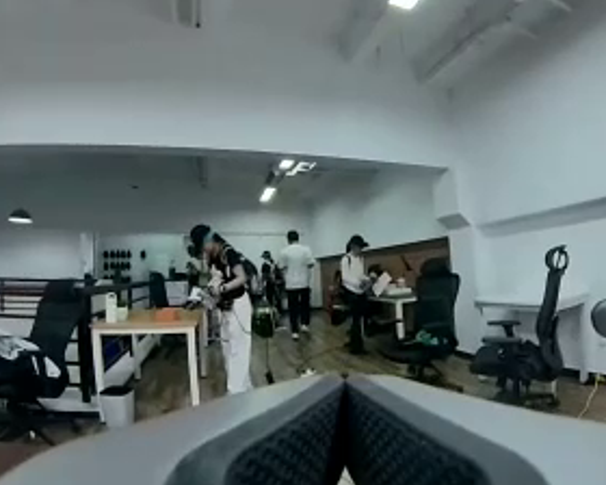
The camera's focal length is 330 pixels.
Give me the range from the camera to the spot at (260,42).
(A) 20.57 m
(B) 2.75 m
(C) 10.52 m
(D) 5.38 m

B

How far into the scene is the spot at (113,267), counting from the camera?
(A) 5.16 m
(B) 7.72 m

A

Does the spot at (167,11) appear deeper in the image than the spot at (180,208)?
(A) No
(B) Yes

A

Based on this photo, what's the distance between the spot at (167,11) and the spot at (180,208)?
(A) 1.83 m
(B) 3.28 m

B

